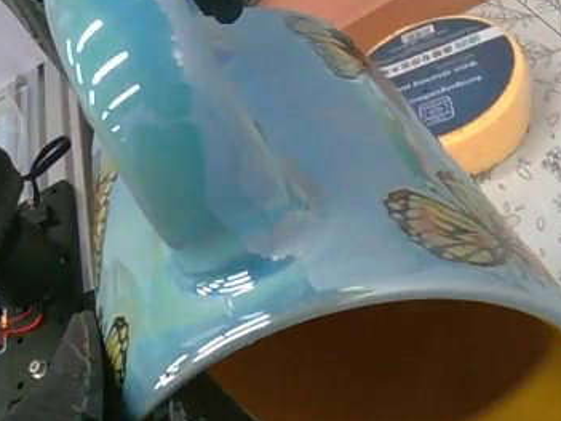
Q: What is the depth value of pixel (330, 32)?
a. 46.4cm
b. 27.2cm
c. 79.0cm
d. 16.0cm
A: d
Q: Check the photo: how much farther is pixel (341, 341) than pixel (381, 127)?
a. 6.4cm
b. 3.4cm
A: b
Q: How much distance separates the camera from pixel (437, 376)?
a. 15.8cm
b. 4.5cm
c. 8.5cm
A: a
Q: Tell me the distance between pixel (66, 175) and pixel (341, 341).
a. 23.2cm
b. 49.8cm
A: b
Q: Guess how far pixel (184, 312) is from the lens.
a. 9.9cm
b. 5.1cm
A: a
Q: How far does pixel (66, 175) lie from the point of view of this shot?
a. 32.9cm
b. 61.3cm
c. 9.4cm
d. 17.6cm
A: b
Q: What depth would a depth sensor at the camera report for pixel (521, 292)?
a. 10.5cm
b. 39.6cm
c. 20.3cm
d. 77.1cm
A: a
